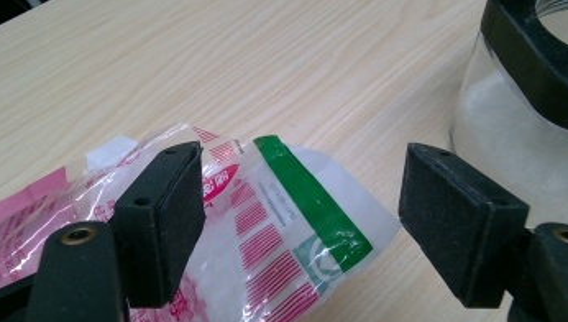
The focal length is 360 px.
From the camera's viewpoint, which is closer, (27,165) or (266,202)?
(266,202)

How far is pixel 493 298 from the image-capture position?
0.08 metres

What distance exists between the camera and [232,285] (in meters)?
0.11

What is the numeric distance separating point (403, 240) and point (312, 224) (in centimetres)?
7.4

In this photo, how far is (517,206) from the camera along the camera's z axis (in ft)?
0.23

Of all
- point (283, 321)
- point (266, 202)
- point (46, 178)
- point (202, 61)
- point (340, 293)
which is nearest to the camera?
point (283, 321)

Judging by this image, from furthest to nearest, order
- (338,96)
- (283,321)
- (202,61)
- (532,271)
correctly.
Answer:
1. (202,61)
2. (338,96)
3. (283,321)
4. (532,271)

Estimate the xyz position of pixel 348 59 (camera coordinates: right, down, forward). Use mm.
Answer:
(45, -71, 252)

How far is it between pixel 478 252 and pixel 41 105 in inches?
12.33

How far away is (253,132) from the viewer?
8.78 inches

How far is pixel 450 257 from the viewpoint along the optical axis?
8.1 centimetres

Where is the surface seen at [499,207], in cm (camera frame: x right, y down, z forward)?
(4.2, 0.9, 6.9)

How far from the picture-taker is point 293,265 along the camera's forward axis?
4.10 inches

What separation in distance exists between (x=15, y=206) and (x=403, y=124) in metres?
0.22

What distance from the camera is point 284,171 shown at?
5.47 inches

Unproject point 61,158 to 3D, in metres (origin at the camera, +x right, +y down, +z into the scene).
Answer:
(-0.149, -0.002, 0.235)

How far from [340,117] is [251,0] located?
0.557 ft

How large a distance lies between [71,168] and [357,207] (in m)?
0.17

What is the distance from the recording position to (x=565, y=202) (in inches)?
5.76

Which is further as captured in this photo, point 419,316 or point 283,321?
point 419,316

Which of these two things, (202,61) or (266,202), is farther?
(202,61)

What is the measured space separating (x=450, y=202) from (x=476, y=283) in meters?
0.02

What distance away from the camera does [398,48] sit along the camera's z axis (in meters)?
0.25
